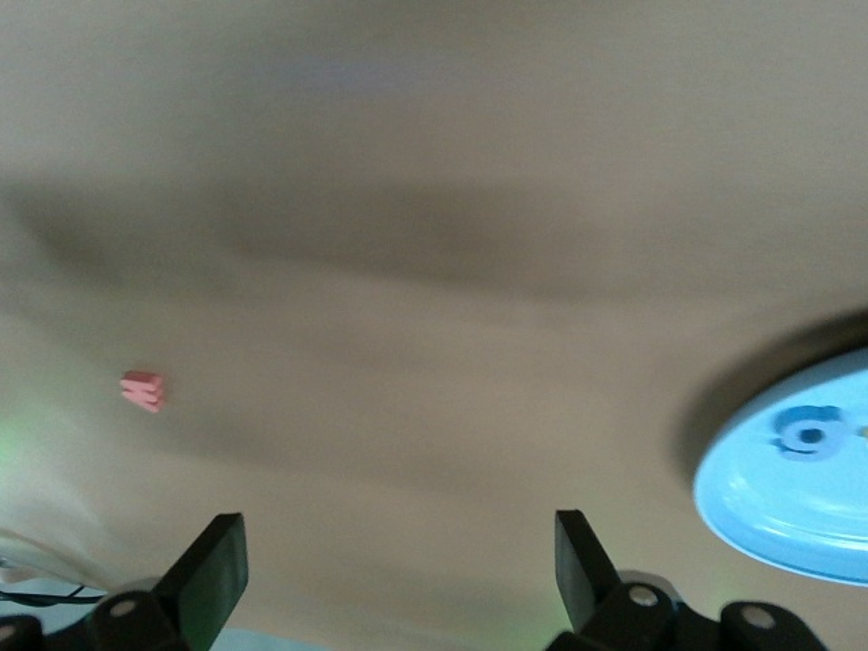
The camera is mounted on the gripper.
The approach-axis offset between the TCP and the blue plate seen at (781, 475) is 10.0 cm.
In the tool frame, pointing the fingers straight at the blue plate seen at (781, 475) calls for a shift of 19.0 cm right and 2.9 cm down.
